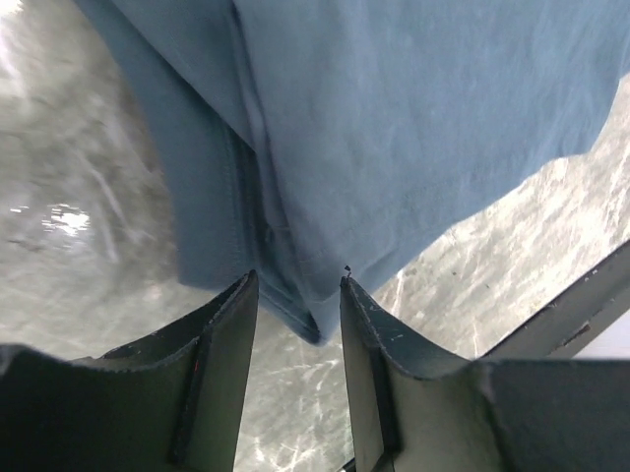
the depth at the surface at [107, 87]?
12 cm
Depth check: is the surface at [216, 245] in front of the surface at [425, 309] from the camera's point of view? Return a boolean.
True
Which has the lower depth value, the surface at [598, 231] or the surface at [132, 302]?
The surface at [132, 302]
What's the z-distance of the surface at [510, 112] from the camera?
17 cm
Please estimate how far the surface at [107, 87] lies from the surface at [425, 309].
21 cm
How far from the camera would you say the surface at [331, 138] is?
14 cm
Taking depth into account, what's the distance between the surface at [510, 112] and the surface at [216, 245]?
14 cm
